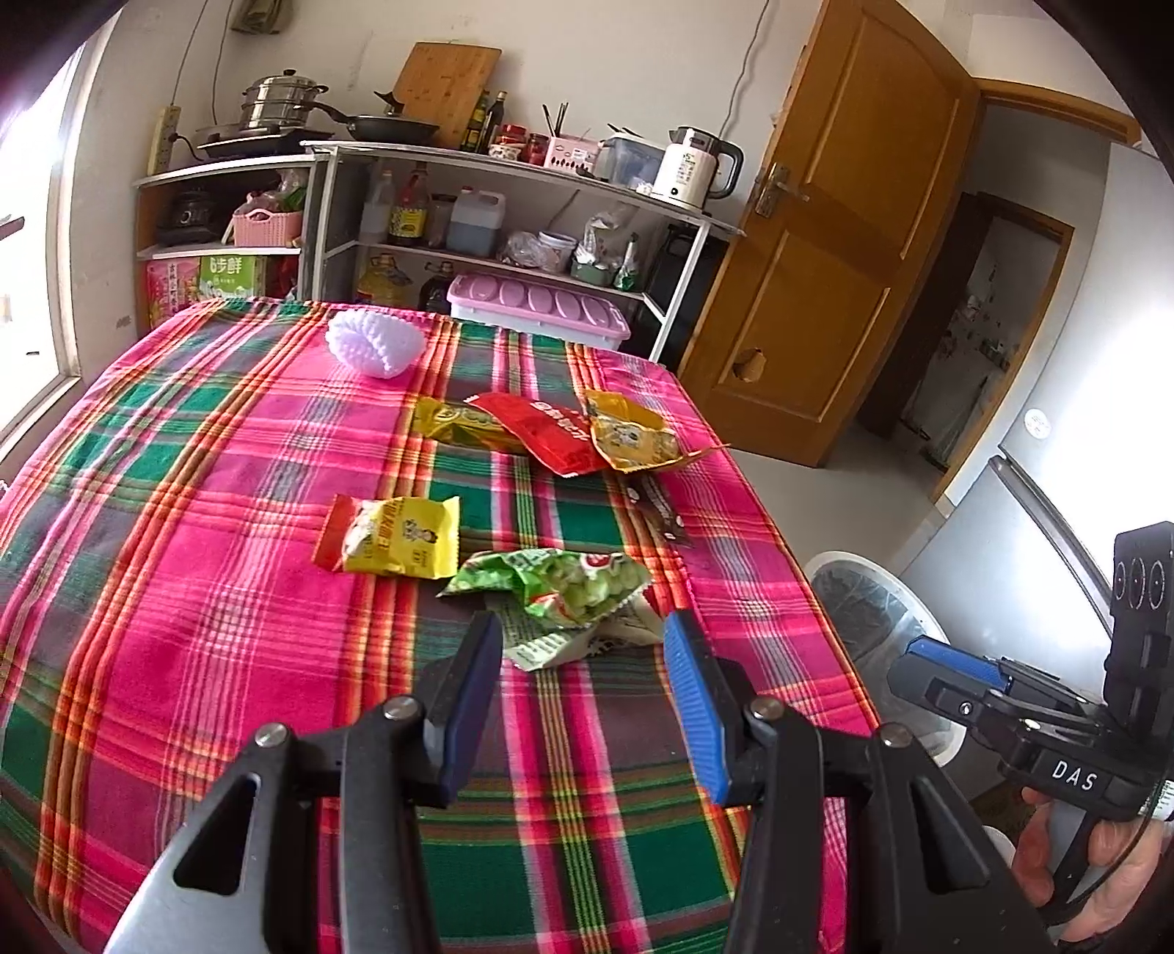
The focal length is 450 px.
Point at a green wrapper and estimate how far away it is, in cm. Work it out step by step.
Position in the image: (569, 591)
Opposite edges: (451, 580), (634, 594)
Size in the image = √((634 - 451)² + (594 - 580)²) = 184 px
True size ≈ 7.8 cm
Distance from the camera = focal length · true size / size in the image = 450 · 7.8 / 184 = 19.1 cm
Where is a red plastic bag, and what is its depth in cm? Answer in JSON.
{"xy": [556, 435], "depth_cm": 27.6}
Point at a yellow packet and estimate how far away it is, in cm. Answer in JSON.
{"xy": [401, 534], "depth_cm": 20.0}
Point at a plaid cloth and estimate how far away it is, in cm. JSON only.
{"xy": [580, 842], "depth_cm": 13.1}
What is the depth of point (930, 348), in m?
2.20
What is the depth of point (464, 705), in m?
0.08
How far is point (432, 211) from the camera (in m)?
1.16
